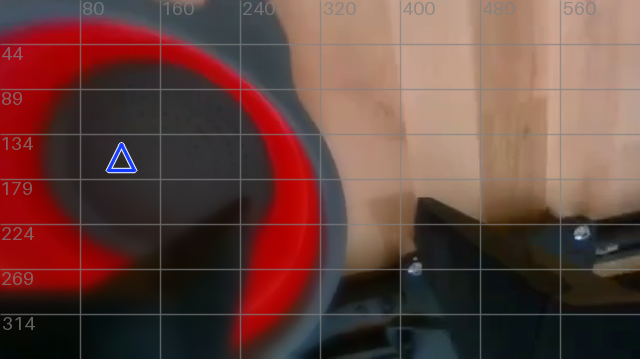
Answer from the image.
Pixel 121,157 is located 145 mm from the end effector's fingertips.
